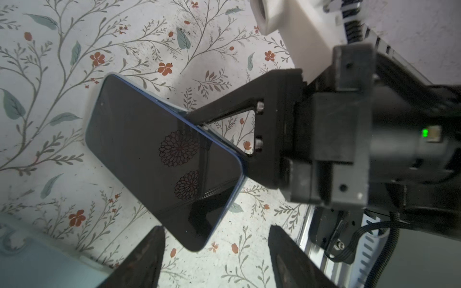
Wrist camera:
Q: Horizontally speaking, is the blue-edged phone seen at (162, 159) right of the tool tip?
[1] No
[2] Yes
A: 1
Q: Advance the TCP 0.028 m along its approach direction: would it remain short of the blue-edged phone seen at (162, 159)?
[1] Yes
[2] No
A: 1
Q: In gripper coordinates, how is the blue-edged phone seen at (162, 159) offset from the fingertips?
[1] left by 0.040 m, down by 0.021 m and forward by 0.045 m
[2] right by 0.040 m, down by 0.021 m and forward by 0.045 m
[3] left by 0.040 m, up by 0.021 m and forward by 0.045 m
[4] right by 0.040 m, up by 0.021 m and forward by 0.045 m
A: 3
